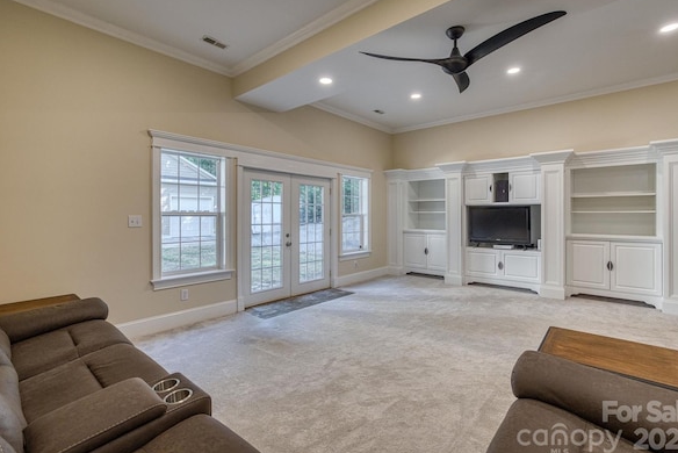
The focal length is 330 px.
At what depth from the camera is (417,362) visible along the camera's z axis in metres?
2.85

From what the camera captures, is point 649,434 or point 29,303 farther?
point 29,303

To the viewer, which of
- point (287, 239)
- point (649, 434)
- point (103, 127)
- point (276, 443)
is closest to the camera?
point (649, 434)

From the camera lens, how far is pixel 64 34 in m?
3.13

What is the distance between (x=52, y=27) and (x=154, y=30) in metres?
0.83

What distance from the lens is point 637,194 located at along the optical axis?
4.49 metres

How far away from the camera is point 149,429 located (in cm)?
115

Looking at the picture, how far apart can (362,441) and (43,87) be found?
392 centimetres

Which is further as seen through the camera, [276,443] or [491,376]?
[491,376]

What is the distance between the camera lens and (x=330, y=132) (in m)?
5.76

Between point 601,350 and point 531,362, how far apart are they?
715mm

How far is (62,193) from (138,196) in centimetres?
62

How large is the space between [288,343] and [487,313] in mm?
2582

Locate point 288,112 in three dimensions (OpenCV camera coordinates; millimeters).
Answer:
(-770, -1766, 5050)

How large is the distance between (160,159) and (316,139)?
249 cm

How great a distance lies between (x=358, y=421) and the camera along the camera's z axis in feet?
6.81

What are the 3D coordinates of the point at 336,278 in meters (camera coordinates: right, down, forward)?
(-0.04, 0.91, 5.83)

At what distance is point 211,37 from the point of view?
3.53m

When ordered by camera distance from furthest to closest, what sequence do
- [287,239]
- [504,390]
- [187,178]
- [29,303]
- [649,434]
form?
[287,239]
[187,178]
[29,303]
[504,390]
[649,434]

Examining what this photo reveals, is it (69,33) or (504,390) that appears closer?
(504,390)

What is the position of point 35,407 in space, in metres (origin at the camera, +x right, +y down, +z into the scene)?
(-1.29, 0.77, 1.46)

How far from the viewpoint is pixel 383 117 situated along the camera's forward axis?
20.8ft

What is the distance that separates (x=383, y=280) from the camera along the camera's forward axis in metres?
6.36
